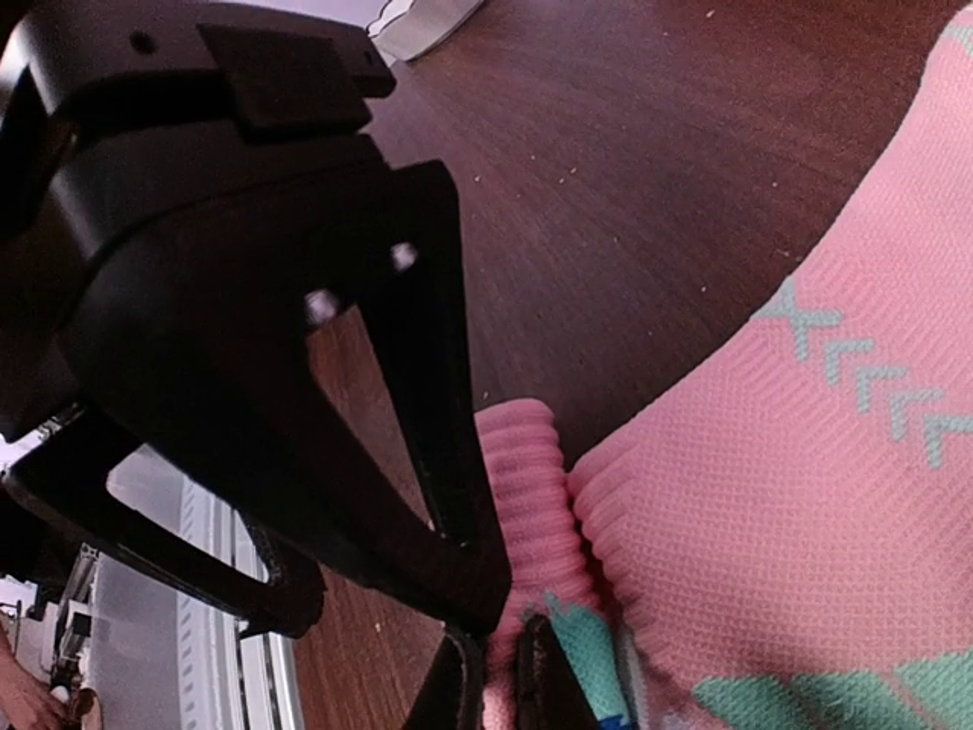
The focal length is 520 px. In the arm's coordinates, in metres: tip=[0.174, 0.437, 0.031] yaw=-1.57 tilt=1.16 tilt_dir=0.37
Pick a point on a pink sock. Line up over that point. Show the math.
Pink sock: pixel (779, 516)
Going straight down, the gripper lands at: (502, 637)
Offset right in the image: about 0.055 m
Offset up in the image: about 0.013 m
Image right, in the arm's axes = (cos(yaw), sin(yaw)) = (cos(-1.57), sin(-1.57)) = (0.001, -1.000)
Image up, in the arm's axes = (-sin(yaw), cos(yaw)) = (1.000, 0.001)
Move = offset right * image right + offset up * image up = 0.055 * (0.001, -1.000) + 0.013 * (1.000, 0.001) = (0.013, -0.055) m
Target = tip + move = (0.174, 0.437) + (0.013, -0.055) = (0.187, 0.382) m
Length of the move = sqrt(0.013^2 + (-0.055)^2) = 0.057 m
Lined up to begin with (within 0.02 m)? 0.057 >= 0.02, so no
